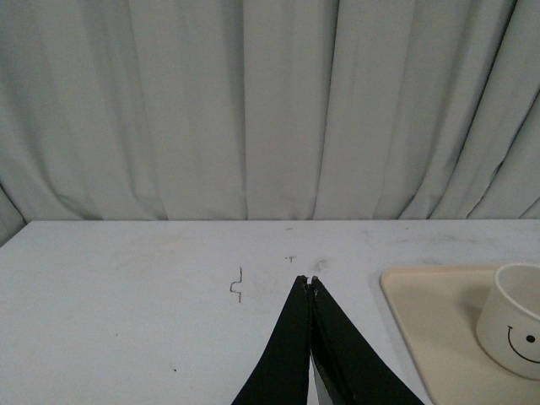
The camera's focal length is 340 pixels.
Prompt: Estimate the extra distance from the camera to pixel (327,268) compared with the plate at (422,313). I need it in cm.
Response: approximately 8.0 centimeters

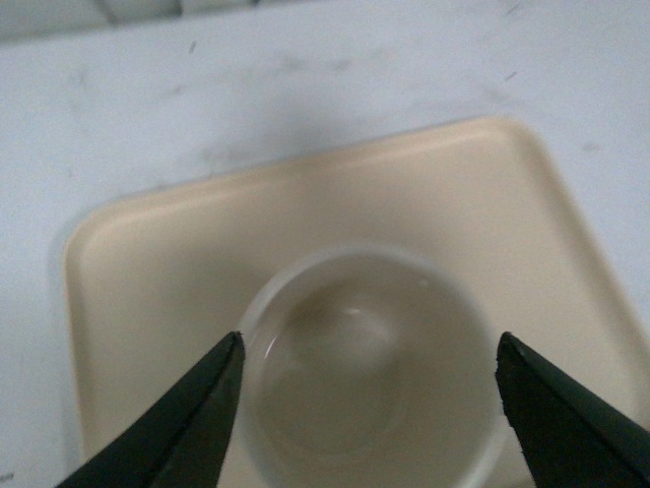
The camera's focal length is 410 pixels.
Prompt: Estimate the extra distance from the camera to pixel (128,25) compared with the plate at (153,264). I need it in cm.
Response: approximately 6.2 centimeters

